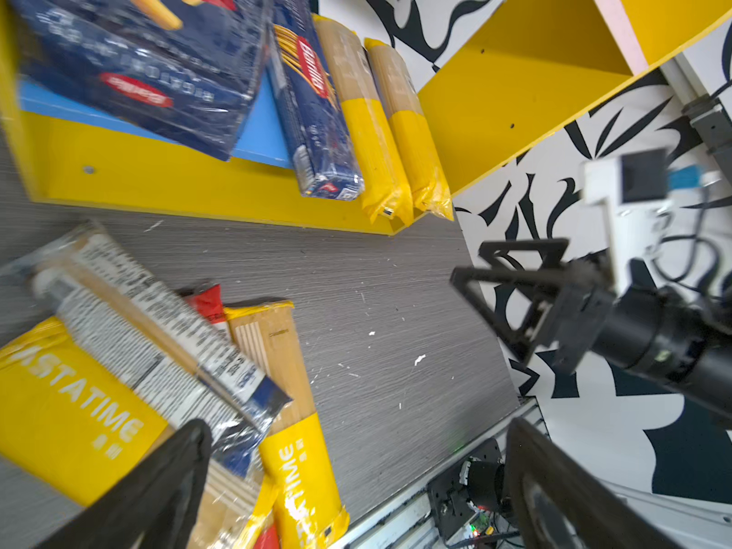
Prompt: Let me know whether the surface at [224, 106] is farther from the camera than 12 inches.
A) Yes
B) No
Response: B

Prompt: Depth of the surface at [423, 276] from the viewer?
A) 25.3 inches
B) 15.8 inches
Response: A

Prompt: Tell me the distance from the viewpoint to the surface at [543, 530].
A) 3.2 inches
B) 4.6 inches
Response: A

Prompt: The surface at [657, 34] — depth?
A) 5.7 inches
B) 12.5 inches
C) 27.1 inches
Response: B

